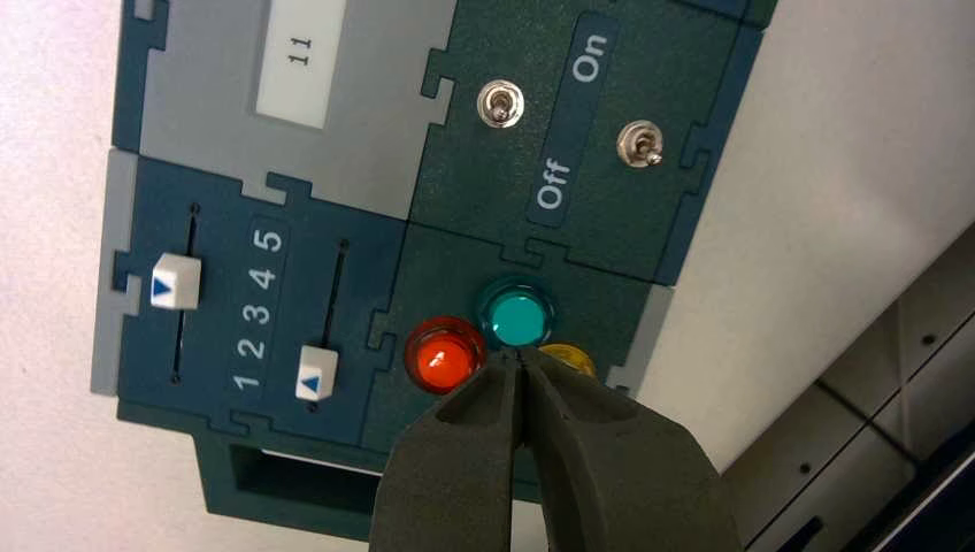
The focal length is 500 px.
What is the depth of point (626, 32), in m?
0.178
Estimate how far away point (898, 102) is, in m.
0.275
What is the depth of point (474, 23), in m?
0.176
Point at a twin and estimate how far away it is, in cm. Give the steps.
Location: (642, 143)
Edges: (639, 120), (639, 168)
Span in pixels = 168 − 120 = 48 px
True span ≈ 1.8 cm
Depth = focal length × true span / span in pixels = 500 × 1.8 / 48 = 18.8 cm
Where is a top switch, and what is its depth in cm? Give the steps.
Location: (503, 106)
Edges: (501, 79), (501, 128)
Span in pixels = 128 − 79 = 49 px
True span ≈ 1.7 cm
Depth = focal length × true span / span in pixels = 500 × 1.7 / 49 = 17.3 cm
